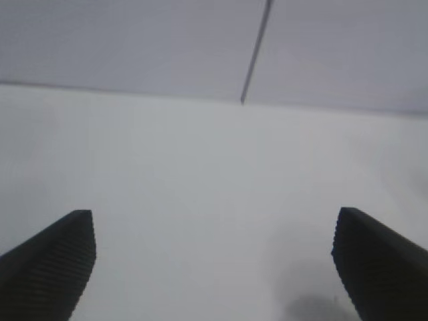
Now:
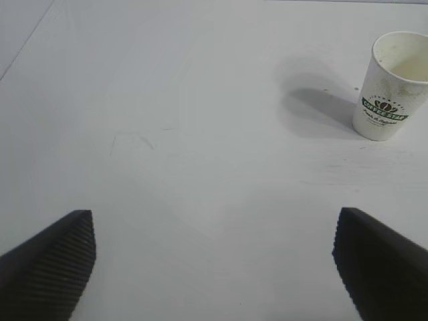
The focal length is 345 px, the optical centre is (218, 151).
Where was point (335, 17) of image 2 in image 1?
[318, 164]
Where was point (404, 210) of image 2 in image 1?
out of view
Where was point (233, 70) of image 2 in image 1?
[192, 265]
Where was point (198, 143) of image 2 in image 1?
out of view
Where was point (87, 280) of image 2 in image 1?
on the gripper
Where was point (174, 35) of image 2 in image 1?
[107, 192]
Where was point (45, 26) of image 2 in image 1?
out of view
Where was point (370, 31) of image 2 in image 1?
[361, 190]
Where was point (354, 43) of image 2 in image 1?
hidden
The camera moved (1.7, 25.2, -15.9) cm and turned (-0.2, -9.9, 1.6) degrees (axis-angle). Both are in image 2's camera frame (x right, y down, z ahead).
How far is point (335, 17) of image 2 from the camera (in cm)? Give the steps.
In image 1: (318, 164)
Lens distortion: small
Without the rotation = (318, 164) rotated by (0.2, 9.9, -1.6) degrees = (387, 160)
Disparity in y = 160 - 17 = 143 px
Pixels from centre = 160 - 151 = 9 px
Depth = (focal length * move down - pixels from centre * move ahead) / disparity = (345 * 25.2 - 9 * (-15.9)) / 143 = (8694 - (-143.1)) / 143 = 8837.1 / 143 = 61.8 cm
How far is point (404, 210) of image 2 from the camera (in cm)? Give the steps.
In image 1: out of view, so can't triangulate
Depth: about 39.5 cm
